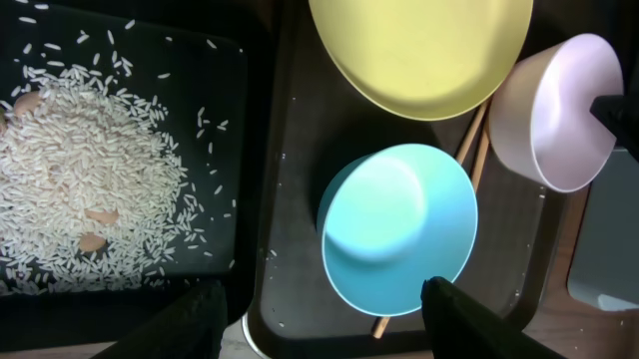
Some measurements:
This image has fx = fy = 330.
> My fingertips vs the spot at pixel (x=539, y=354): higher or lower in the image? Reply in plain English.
In the image, the fingertips appear higher than the spot at pixel (x=539, y=354).
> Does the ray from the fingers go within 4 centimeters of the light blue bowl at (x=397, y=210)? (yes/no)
no
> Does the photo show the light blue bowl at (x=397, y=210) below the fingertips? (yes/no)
No.
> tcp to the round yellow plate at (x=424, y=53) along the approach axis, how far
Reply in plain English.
19.4 centimeters in the pointing direction.
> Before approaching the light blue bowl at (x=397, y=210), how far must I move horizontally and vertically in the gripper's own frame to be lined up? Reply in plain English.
It's 6.0 centimeters right and 6.3 centimeters down in the gripper's frame.
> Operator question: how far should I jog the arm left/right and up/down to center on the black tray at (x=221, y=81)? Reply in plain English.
Just 6.4 centimeters left and 3.8 centimeters up.
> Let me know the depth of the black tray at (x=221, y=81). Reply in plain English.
Looks like 20.6 centimeters.
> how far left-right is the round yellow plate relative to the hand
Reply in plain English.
Looks like 7.9 centimeters right.
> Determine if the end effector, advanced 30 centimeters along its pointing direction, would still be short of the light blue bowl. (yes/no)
no
